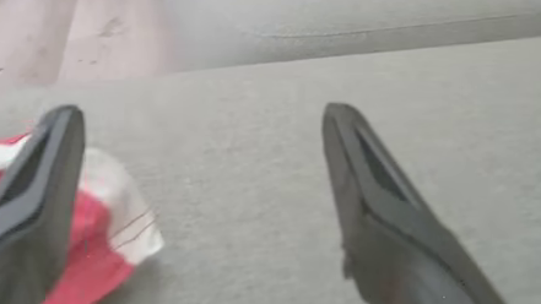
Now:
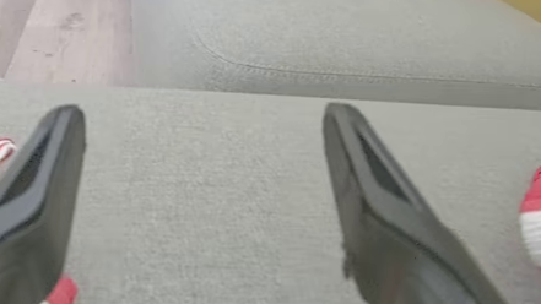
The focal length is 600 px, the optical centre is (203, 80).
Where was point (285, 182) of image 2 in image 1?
[310, 135]
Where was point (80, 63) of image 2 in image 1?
[124, 65]
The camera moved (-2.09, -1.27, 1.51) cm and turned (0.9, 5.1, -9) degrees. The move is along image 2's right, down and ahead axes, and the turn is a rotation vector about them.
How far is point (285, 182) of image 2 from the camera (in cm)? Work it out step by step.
Same point in image 1: (310, 135)
Lens distortion: small
Without the rotation = (310, 135) rotated by (-0.9, -5.1, 9) degrees = (245, 156)
Parallax in x = 245 - 285 = -40 px
Pixels from centre = 245 - 203 = 42 px
Depth = (focal length * move right - pixels from centre * move ahead) / parallax = (600 * (-2.09) - 42 * 1.51) / (-40) = (-1254 - 63.42) / (-40) = -1317.42 / (-40) = 32.9 cm
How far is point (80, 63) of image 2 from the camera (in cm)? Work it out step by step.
Same point in image 1: (124, 65)
Lens distortion: small
Without the rotation = (124, 65) rotated by (-0.9, -5.1, 9) degrees = (72, 58)
Parallax in x = 72 - 80 = -8 px, too small to triangulate
Estimated depth ~ 134.3 cm
